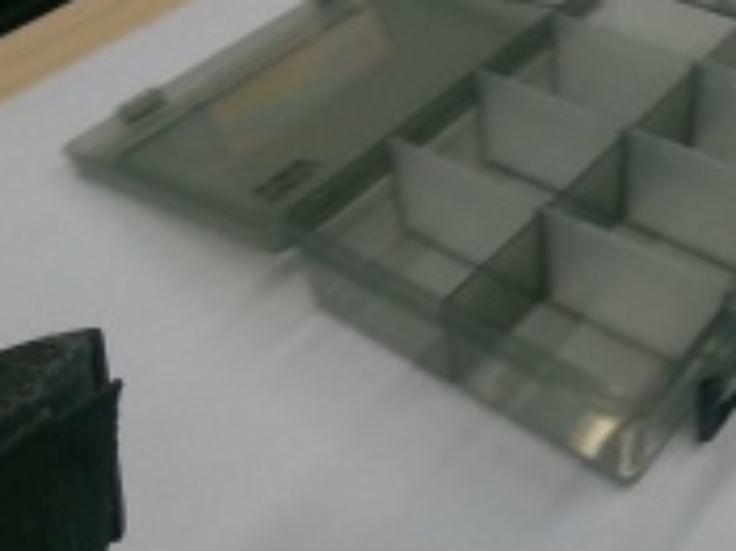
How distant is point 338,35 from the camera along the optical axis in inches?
17.06

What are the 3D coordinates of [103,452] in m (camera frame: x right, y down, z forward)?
(-0.023, 0.016, 0.085)

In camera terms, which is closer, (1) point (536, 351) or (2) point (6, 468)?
(2) point (6, 468)

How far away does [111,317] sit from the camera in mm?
330

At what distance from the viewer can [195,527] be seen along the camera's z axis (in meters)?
0.265

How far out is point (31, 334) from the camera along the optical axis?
330 millimetres

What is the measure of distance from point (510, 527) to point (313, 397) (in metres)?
0.078

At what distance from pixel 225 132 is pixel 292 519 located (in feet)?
0.604

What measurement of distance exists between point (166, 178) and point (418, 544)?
0.605ft

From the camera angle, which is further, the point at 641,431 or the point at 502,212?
the point at 502,212

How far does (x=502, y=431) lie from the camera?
0.271 metres

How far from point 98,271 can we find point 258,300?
65 mm

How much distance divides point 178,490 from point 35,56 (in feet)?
0.921

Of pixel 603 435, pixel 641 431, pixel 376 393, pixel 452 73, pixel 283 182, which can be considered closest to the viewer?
pixel 641 431

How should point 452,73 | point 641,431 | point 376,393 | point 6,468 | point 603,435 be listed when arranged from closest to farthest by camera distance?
1. point 6,468
2. point 641,431
3. point 603,435
4. point 376,393
5. point 452,73

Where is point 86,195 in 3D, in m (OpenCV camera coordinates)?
(-0.110, -0.031, 0.380)

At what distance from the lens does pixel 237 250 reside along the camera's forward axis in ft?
1.133

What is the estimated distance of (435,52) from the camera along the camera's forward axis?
414 millimetres

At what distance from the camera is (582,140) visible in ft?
1.032

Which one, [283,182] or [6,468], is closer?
[6,468]

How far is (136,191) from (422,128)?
0.119 metres

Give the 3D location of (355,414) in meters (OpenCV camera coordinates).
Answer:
(-0.003, 0.043, 0.284)

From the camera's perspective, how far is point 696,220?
0.297 metres
